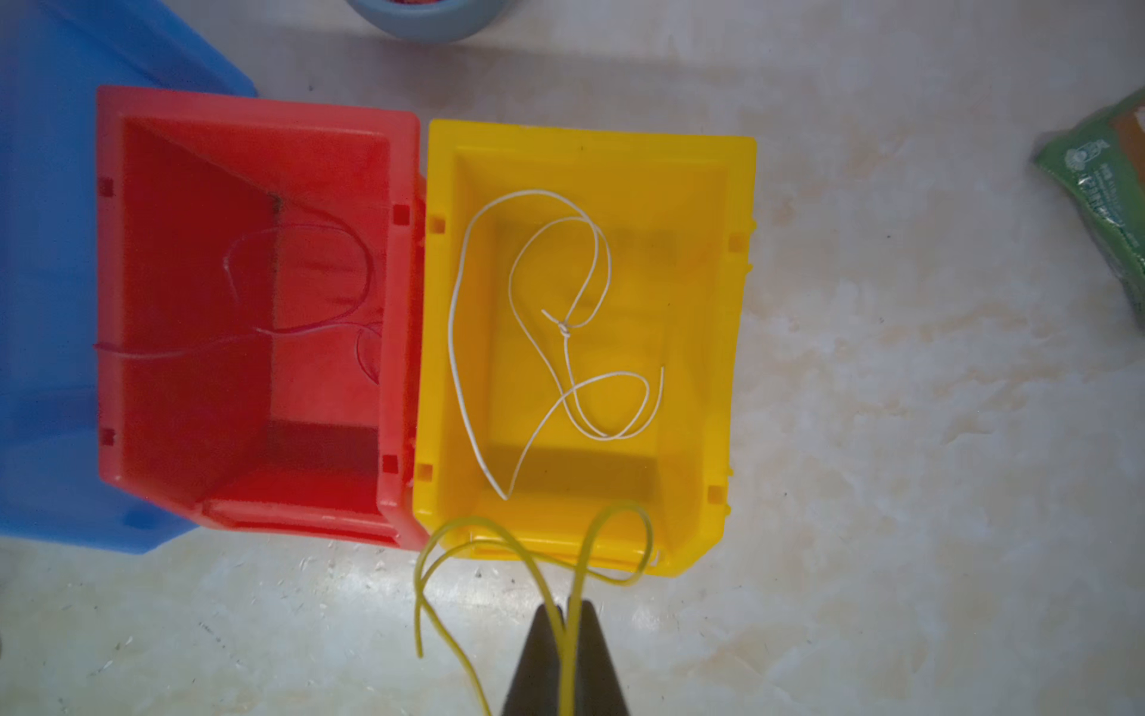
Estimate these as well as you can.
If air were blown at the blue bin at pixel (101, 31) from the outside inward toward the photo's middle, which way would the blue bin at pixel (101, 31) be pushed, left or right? right
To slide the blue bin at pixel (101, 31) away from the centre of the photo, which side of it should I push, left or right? right
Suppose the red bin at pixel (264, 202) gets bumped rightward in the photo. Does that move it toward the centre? yes
